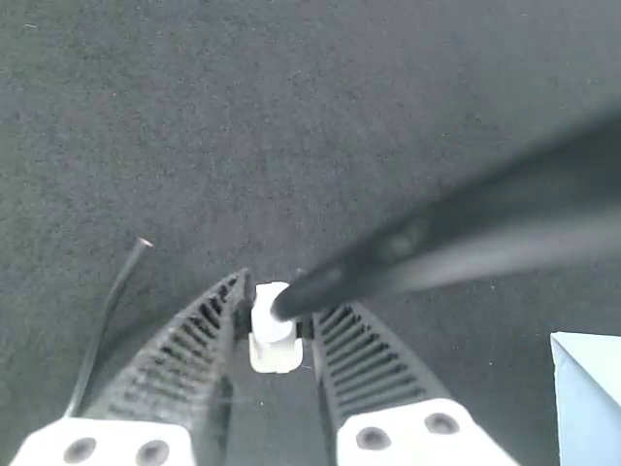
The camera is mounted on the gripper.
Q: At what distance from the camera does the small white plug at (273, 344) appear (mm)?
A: 113mm
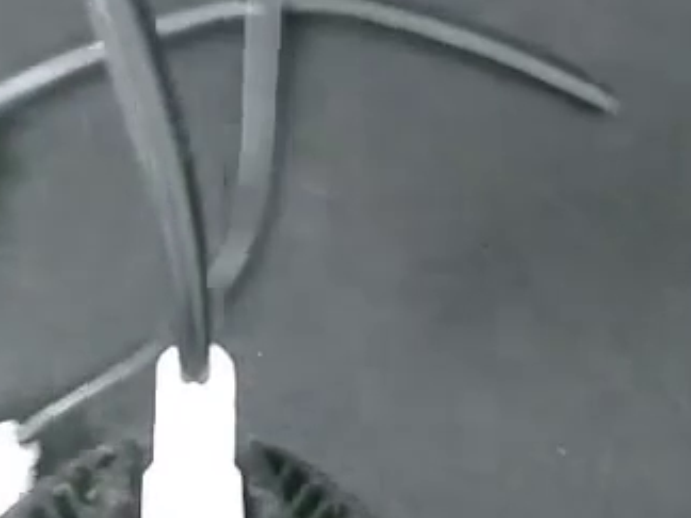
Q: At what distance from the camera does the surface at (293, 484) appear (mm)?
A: 119mm
